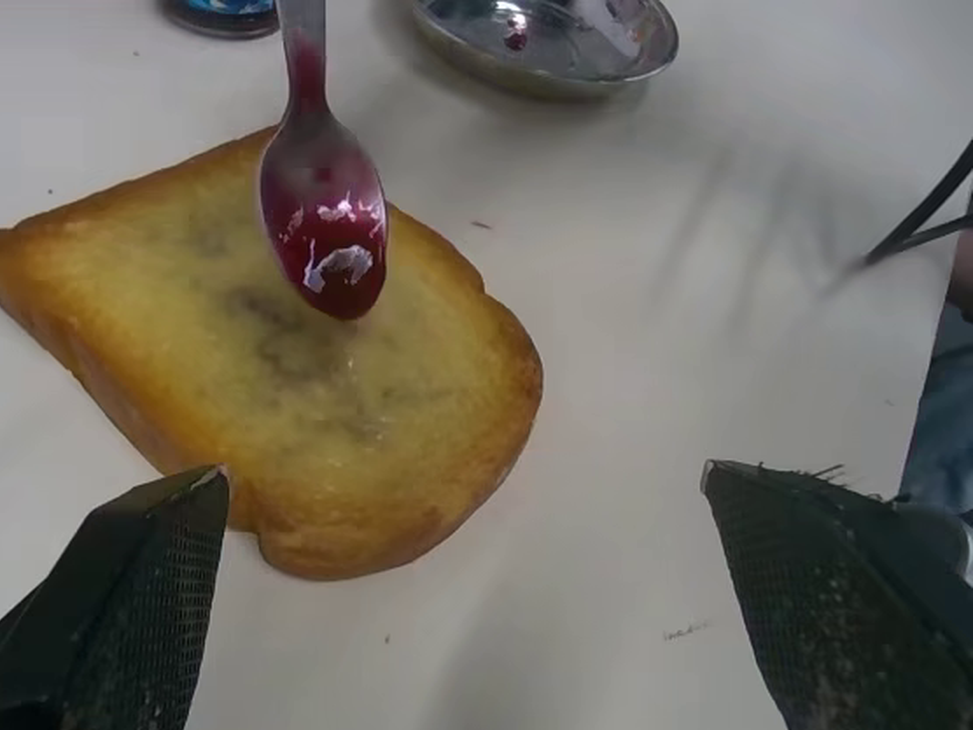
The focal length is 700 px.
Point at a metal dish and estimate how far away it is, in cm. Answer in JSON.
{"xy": [539, 48], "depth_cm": 32.9}
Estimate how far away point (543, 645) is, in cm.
16.5
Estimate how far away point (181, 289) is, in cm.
18.2
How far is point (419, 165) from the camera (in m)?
0.265
